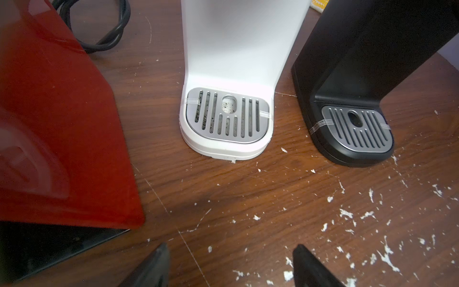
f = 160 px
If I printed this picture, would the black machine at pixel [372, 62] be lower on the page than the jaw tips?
no
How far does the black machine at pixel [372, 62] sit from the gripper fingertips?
24.8 cm
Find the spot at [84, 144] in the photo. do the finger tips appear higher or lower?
lower
